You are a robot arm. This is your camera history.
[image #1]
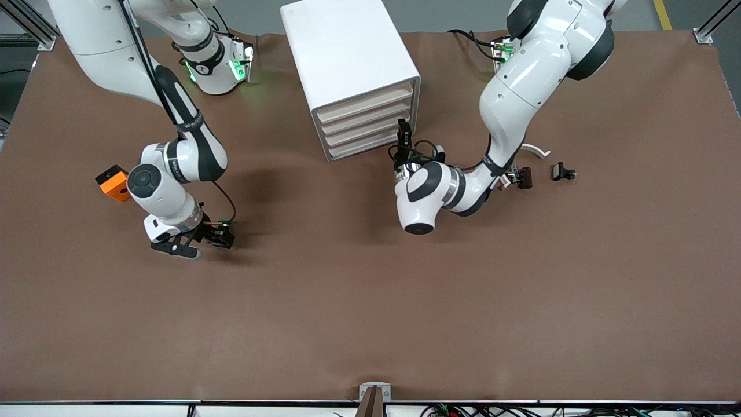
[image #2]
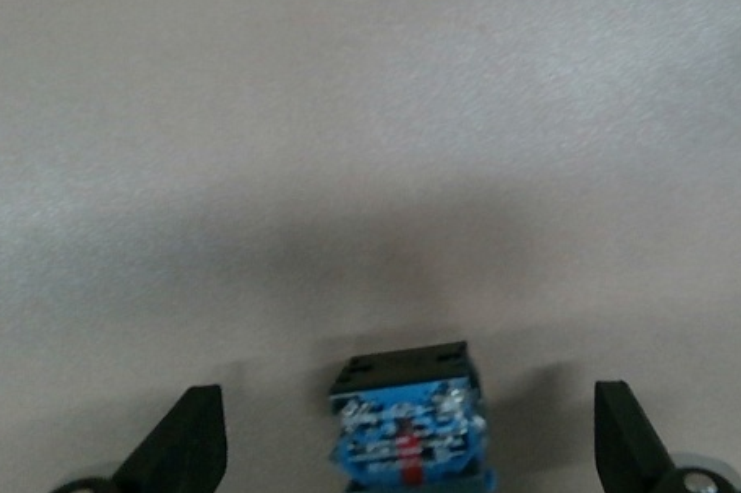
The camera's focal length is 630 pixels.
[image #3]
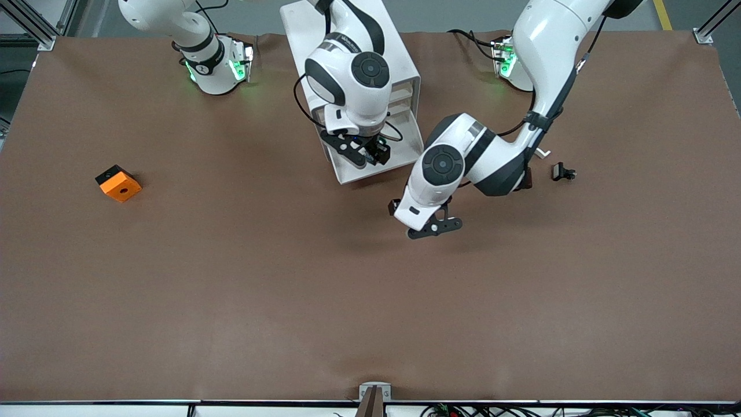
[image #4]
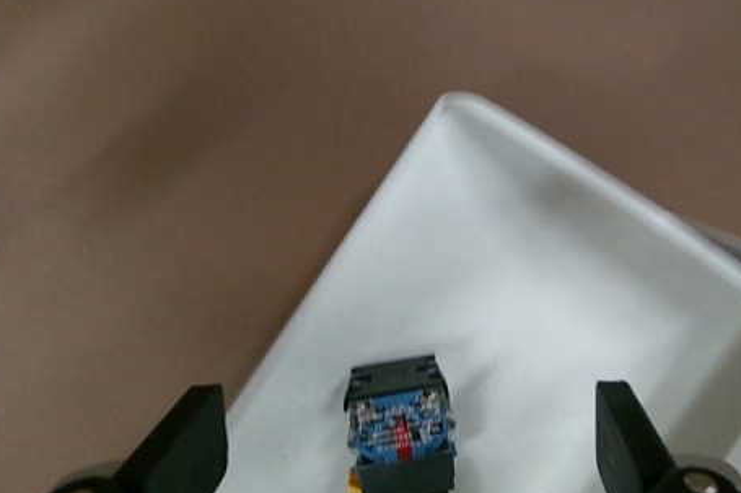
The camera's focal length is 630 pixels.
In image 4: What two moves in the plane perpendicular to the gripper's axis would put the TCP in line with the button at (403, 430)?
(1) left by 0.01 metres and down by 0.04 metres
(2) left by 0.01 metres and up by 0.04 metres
(1)

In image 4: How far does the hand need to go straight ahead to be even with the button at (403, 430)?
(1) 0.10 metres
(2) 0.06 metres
(2)

